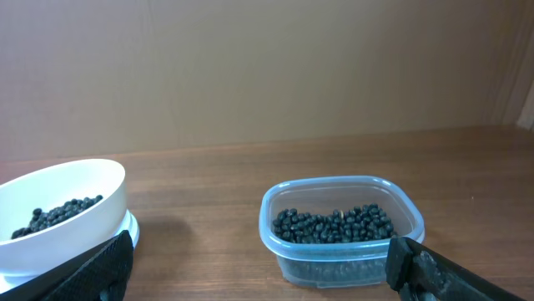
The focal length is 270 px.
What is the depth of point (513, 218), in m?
0.351
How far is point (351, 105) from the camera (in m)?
0.593
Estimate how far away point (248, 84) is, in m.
0.576
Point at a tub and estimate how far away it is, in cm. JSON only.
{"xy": [342, 250], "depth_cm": 23.7}
